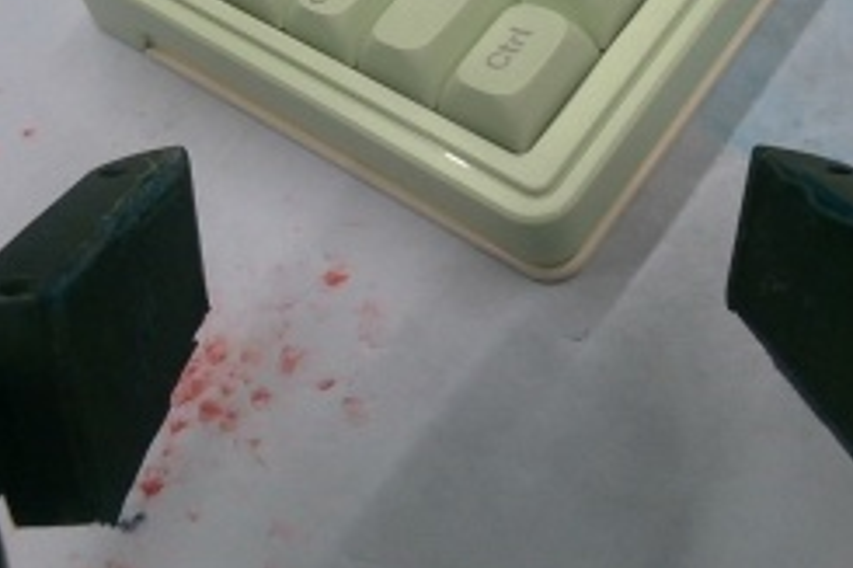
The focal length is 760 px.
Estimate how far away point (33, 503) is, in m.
0.08
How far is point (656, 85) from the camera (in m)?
0.12
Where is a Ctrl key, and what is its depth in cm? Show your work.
Position in the image: (517, 78)
Endpoints: (476, 130), (563, 17)
Size in pixels = √((563 - 476)² + (130 - 17)²) = 143 px
True size ≈ 2.2 cm
Distance from the camera = focal length × true size / size in pixels = 760 × 2.2 / 143 = 11.7 cm
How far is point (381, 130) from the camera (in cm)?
13.0
